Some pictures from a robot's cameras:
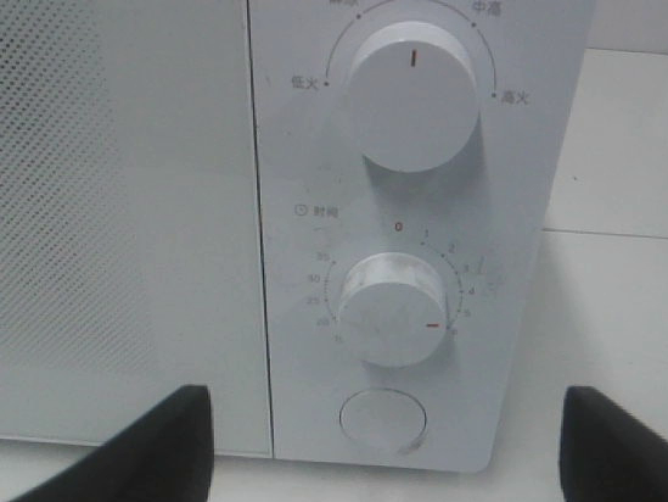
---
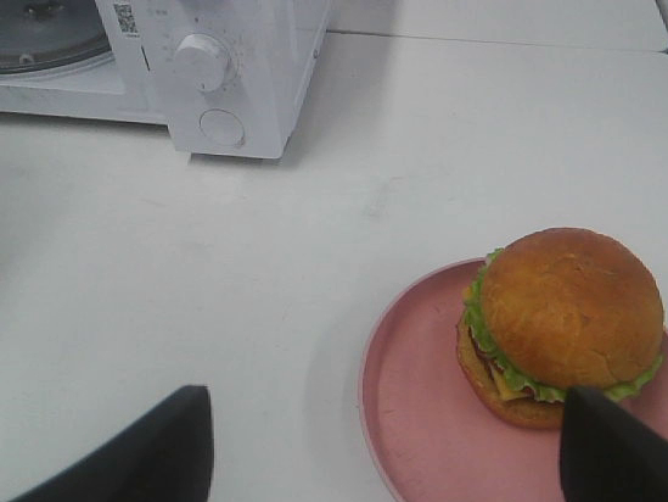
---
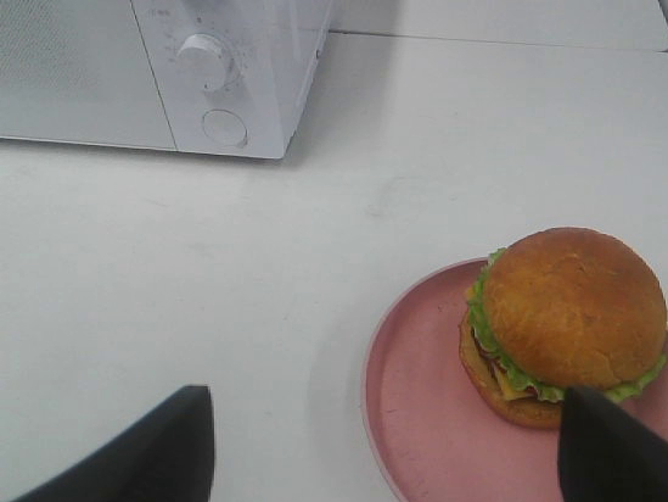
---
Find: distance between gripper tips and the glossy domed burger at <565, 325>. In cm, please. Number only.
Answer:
21.4
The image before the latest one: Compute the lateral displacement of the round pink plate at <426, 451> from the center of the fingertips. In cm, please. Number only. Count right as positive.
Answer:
2.6
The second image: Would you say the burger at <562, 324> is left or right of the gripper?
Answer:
right
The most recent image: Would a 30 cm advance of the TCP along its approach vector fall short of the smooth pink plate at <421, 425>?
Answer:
No.
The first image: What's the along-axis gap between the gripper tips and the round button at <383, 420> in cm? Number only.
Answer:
11.1
